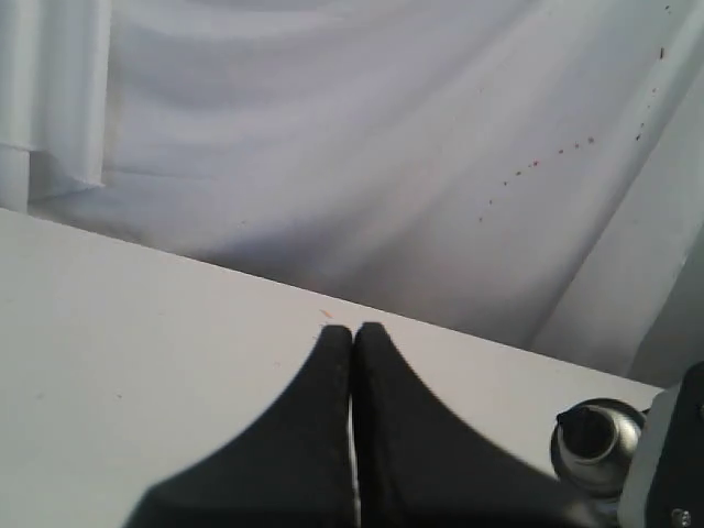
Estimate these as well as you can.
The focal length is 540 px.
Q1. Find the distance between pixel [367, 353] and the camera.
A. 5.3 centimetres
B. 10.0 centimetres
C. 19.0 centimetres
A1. B

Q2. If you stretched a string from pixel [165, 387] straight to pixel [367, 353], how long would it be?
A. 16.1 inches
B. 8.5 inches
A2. A

